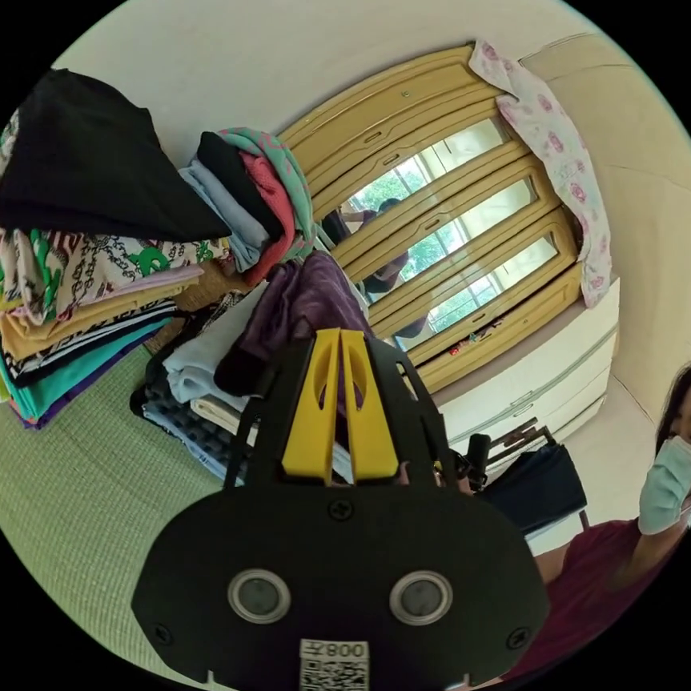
Q: Am I right that the spot at x=316, y=500 is closer to the camera than the spot at x=168, y=215, or not? Format: JSON
A: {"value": true}
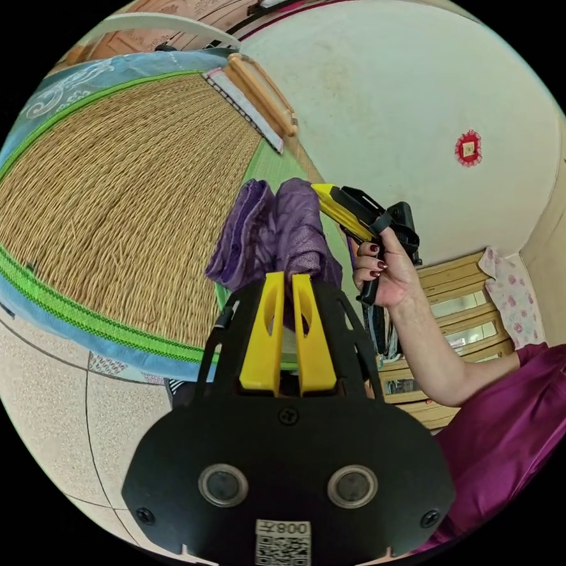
Q: Am I right that the spot at x=285, y=122 is closer to the camera than the spot at x=161, y=213, or not? Format: JSON
A: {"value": false}
